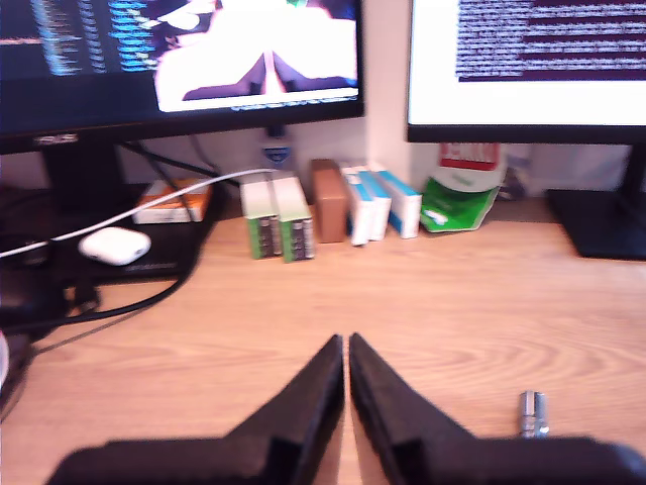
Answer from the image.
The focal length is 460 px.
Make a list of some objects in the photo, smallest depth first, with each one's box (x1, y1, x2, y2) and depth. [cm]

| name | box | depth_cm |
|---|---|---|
| silver metal cylinder | [519, 391, 549, 439] | 29.0 |
| black computer monitor | [0, 0, 363, 236] | 41.8 |
| black computer monitor | [408, 0, 646, 260] | 45.0 |
| green and white box | [272, 172, 314, 262] | 45.7 |
| blue and white box | [339, 163, 374, 246] | 49.0 |
| green and white box | [240, 174, 283, 259] | 49.1 |
| brown box | [311, 159, 348, 243] | 49.5 |
| blue and white box | [357, 167, 392, 240] | 49.7 |
| blue and white box | [369, 163, 422, 238] | 50.9 |
| black cable | [120, 142, 239, 187] | 51.3 |
| green plastic bag | [420, 143, 507, 232] | 57.0 |
| black cable | [0, 190, 49, 216] | 58.4 |
| black cable | [188, 134, 221, 172] | 59.1 |

